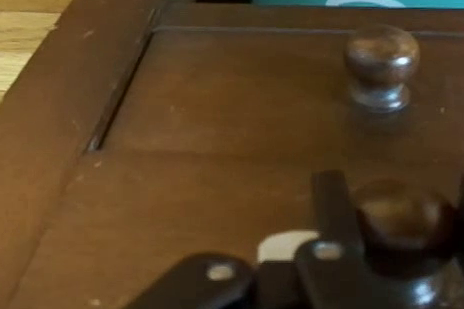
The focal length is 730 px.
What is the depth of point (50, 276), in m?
0.186
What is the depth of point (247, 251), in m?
0.194
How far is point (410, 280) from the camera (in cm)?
17.1
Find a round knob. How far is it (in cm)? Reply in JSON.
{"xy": [382, 52], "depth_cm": 25.3}
